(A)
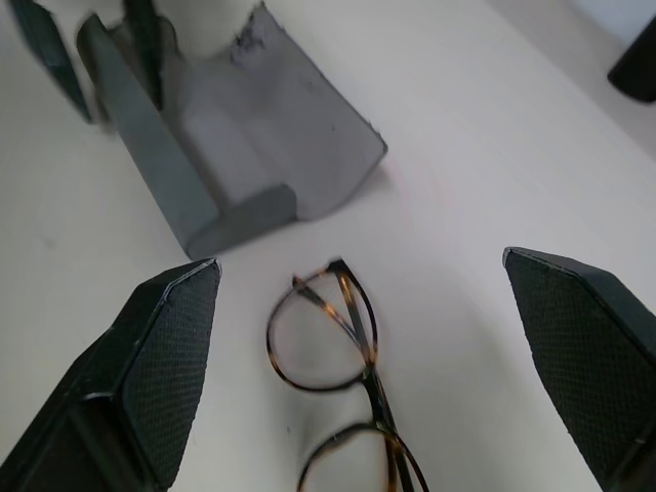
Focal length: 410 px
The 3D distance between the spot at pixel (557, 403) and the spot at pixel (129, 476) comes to 0.079 m.
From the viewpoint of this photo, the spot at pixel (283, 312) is 0.182 m away.
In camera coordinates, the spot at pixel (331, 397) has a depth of 0.166 m.
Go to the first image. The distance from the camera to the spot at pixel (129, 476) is 0.062 m.
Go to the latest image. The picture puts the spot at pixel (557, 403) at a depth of 0.080 m.
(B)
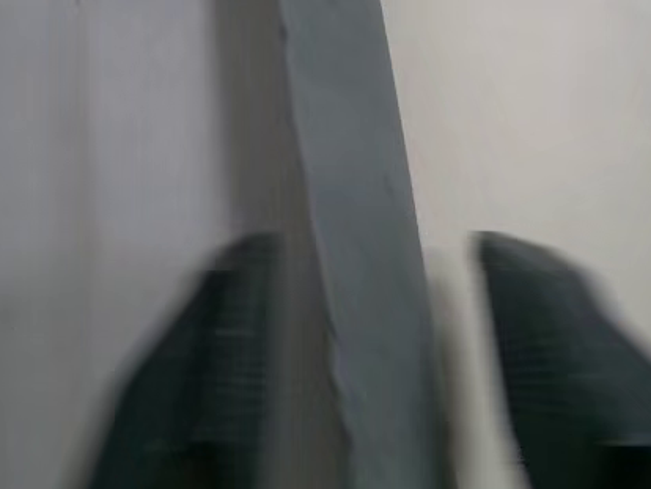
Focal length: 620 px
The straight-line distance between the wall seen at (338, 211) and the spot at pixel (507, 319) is 0.027 m.
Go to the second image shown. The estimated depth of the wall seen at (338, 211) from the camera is 0.089 m.
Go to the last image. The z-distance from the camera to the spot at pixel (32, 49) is 0.135 m.
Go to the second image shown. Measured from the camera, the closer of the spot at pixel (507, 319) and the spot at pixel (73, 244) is the spot at pixel (507, 319).
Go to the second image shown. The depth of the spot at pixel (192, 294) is 0.082 m.
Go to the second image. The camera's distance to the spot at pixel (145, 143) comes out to 0.123 m.
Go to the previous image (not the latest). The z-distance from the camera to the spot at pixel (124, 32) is 0.218 m.
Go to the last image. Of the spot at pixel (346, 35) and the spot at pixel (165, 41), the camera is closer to the spot at pixel (346, 35).
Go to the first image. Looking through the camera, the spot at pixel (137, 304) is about 0.070 m away.
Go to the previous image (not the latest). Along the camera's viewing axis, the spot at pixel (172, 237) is 0.190 m out.
